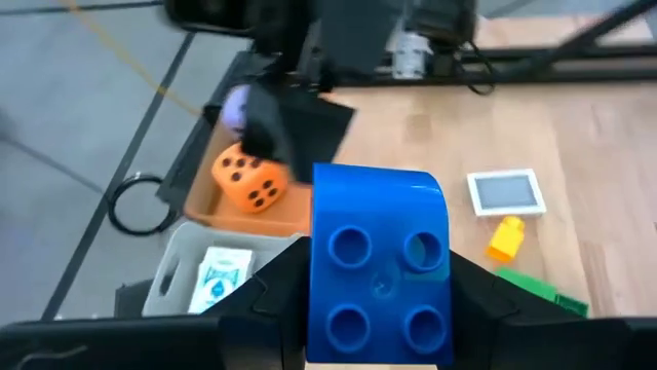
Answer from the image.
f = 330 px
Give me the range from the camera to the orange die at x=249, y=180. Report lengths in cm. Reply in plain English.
Roughly 46.5 centimetres from the viewpoint.
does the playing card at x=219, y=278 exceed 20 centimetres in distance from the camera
Yes.
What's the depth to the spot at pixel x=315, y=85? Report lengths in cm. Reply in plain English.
I'd say 18.6 centimetres.
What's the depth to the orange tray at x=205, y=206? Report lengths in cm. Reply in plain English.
I'd estimate 51.5 centimetres.
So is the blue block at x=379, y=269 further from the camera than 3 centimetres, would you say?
Yes.
